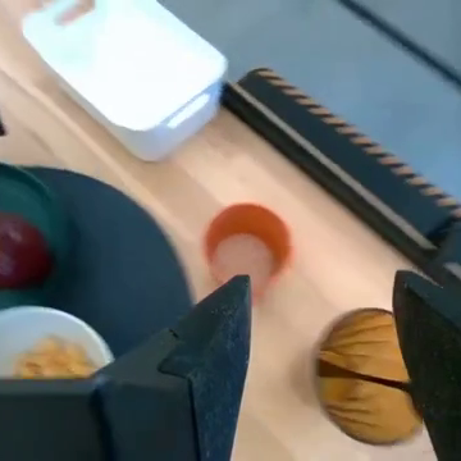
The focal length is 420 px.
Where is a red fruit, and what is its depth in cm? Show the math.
Location: (1, 254)
Endpoints: (2, 213), (2, 287)
Size in pixels = 287 − 213 = 74 px
Real size ≈ 6.7 cm
Distance from the camera = focal length × real size / size in pixels = 420 × 6.7 / 74 = 38.0 cm
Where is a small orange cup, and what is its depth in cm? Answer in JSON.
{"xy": [246, 218], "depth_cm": 40.4}
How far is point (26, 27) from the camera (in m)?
0.445
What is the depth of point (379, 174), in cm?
146.1
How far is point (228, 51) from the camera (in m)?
1.610
